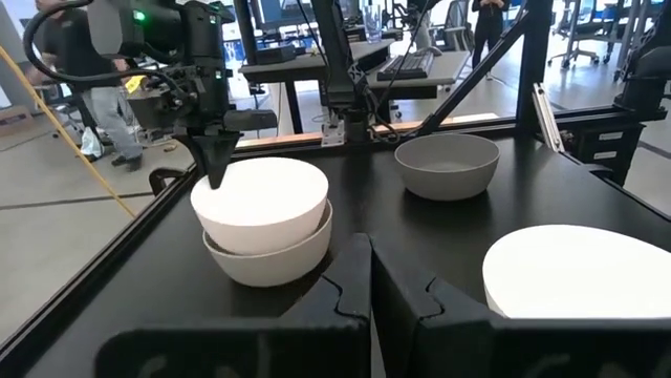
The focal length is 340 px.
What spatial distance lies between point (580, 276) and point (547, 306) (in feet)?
0.154

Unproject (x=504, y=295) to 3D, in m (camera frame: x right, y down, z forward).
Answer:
(0.147, 0.091, 0.298)

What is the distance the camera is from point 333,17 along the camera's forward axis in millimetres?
590

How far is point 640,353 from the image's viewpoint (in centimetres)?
3.6

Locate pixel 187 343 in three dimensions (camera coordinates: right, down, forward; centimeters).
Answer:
(-1.6, 1.6, 3.5)

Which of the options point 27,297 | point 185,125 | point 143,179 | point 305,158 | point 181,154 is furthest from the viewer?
point 181,154

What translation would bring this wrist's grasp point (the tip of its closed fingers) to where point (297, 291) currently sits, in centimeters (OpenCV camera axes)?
(-5.8, 9.6, 28.5)

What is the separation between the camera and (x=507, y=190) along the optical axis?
53.2cm

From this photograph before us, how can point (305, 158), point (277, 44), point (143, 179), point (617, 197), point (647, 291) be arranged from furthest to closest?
point (143, 179)
point (277, 44)
point (305, 158)
point (617, 197)
point (647, 291)

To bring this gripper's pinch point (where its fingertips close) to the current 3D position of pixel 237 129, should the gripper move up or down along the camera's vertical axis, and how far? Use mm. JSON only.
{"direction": "up", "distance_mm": 88}

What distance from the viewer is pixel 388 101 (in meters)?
1.137

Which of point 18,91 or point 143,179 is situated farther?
point 18,91

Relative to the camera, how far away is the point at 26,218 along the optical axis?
8.941 ft

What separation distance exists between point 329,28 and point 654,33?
633mm

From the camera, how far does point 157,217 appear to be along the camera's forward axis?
0.597 metres

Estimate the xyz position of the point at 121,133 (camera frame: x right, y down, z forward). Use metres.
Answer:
(-2.148, -0.578, 3.330)

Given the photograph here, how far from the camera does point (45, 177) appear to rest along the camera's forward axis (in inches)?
140.34

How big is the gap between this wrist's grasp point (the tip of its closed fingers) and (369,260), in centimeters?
2.6

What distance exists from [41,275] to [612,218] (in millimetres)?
2672

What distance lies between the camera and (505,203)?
502 millimetres

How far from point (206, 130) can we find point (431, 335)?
0.378 meters

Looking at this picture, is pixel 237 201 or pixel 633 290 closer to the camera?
pixel 633 290

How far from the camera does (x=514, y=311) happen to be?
0.932 feet

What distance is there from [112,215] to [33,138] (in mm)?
3797

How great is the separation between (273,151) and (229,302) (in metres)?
0.469

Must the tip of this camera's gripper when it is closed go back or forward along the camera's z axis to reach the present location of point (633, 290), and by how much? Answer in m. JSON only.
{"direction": "forward", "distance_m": 0.176}

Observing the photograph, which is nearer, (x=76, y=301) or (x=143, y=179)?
(x=76, y=301)
